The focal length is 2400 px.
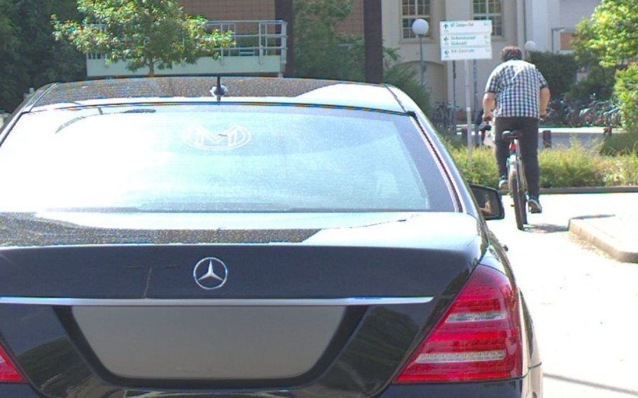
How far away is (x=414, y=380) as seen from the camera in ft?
19.8

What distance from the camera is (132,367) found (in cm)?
605

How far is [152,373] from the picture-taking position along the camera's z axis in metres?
5.98

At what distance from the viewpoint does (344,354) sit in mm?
6023

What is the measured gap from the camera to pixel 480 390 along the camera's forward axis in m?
6.07

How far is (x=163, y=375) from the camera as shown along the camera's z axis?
238 inches

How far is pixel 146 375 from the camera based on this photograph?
6.03 meters

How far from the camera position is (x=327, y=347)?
599 cm

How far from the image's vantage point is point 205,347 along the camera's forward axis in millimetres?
5990
